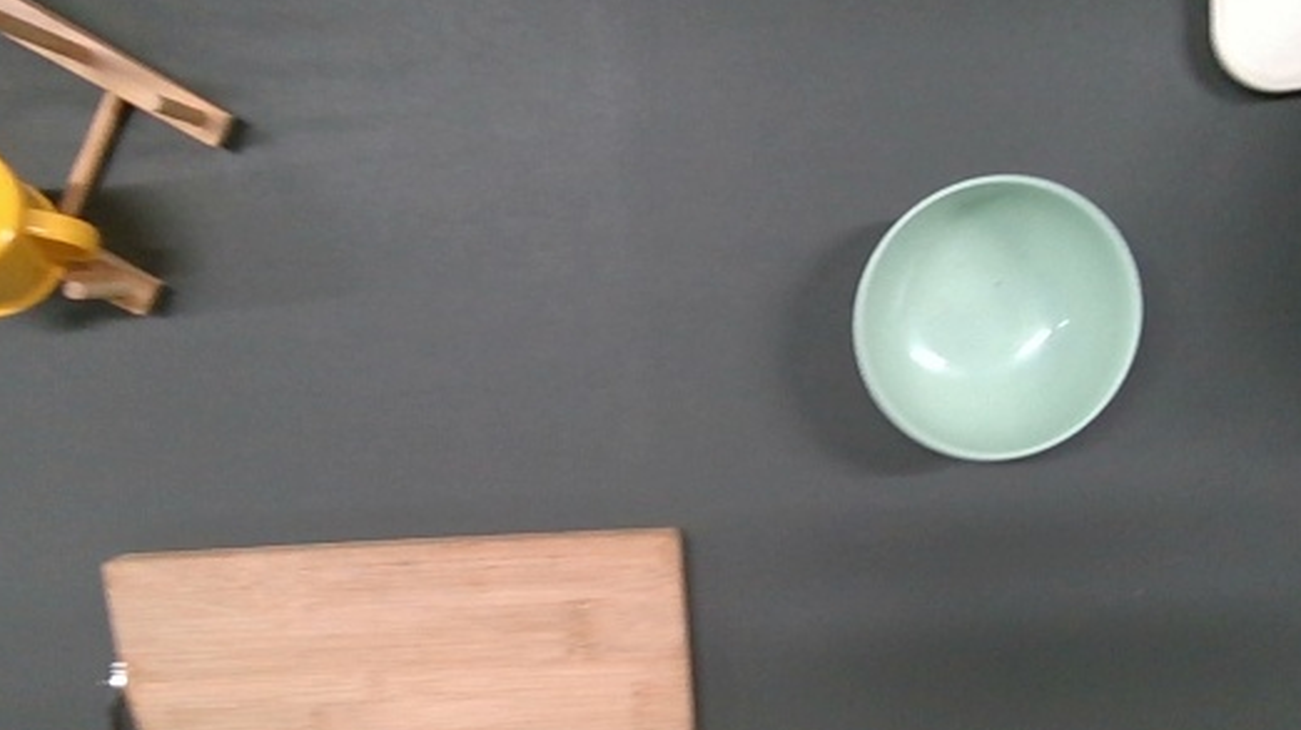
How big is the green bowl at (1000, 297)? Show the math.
Actual size ~ 13.6 cm
Edges: (893, 422), (1103, 212)
Size in pixels = sqrt((1103 - 893)**2 + (422 - 212)**2) = 297 px
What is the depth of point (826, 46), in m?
0.493
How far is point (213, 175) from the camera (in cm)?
51.9
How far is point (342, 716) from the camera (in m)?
0.556
